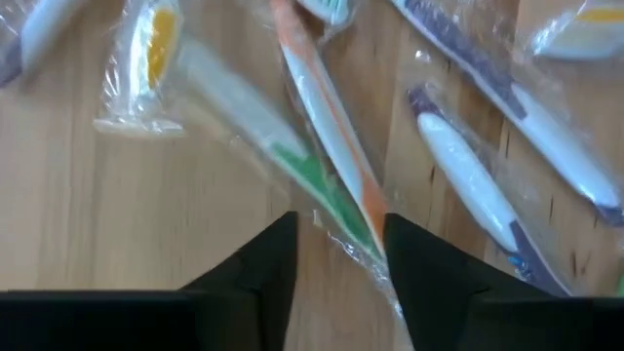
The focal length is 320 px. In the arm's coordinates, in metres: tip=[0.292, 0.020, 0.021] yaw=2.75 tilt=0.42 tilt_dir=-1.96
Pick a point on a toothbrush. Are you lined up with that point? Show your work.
Toothbrush: at (551, 137)
Going straight down, the gripper lands at: (342, 232)
Offset right in the image ≈ 0.081 m
Offset up in the image ≈ 0.035 m
Image right, in the arm's axes = (cos(yaw), sin(yaw)) = (cos(2.75), sin(2.75)) = (-0.924, 0.382)
Image up, in the arm's axes = (-sin(yaw), cos(yaw)) = (-0.382, -0.924)
Move = offset right * image right + offset up * image up = 0.081 * (-0.924, 0.382) + 0.035 * (-0.382, -0.924) = (-0.088, -0.001) m
New position = tip + move = (0.292, 0.020) + (-0.088, -0.001) = (0.204, 0.019) m
Length of the move = sqrt((-0.088)^2 + (-0.001)^2) = 0.088 m
Lined up (within 0.02 m)? 0.088 >= 0.02, so no
